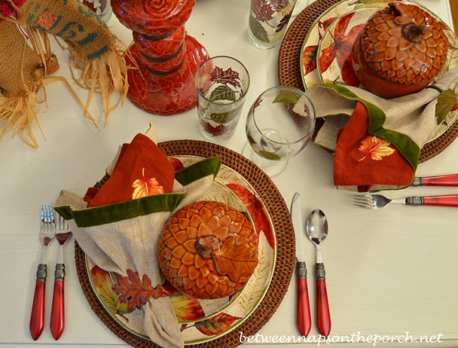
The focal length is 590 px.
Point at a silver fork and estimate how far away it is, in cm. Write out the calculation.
Pixel: (41, 271)
Opposite edges: (34, 339), (48, 205)
Span in the image = √((48 − 34)² + (339 − 205)²) = 135 px
Real span ≈ 19.3 cm
Depth = focal length × real span ÷ span in the image = 590 × 19.3 ÷ 135 = 84.3 cm
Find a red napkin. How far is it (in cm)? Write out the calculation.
Pixel: (367, 157)
Opposite edges: (340, 130), (407, 185)
Span in the image = √((407 − 340)² + (185 − 130)²) = 87 px
Real span ≈ 12.6 cm
Depth = focal length × real span ÷ span in the image = 590 × 12.6 ÷ 87 = 85.4 cm
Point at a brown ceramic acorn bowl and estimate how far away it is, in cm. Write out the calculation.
Pixel: (208, 250)
Opposite edges: (158, 254), (257, 245)
Span in the image = √((257 − 158)² + (254 − 245)²) = 99 px
Real span ≈ 12.3 cm
Depth = focal length × real span ÷ span in the image = 590 × 12.3 ÷ 99 = 73.3 cm
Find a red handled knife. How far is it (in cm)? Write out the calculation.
Pixel: (301, 269)
Opposite edges: (295, 193), (305, 335)
Span in the image = √((305 − 295)² + (335 − 193)²) = 142 px
Real span ≈ 21.0 cm
Depth = focal length × real span ÷ span in the image = 590 × 21.0 ÷ 142 = 87.3 cm
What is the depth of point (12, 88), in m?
0.871
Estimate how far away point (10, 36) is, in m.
0.817
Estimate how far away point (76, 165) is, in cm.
90.5
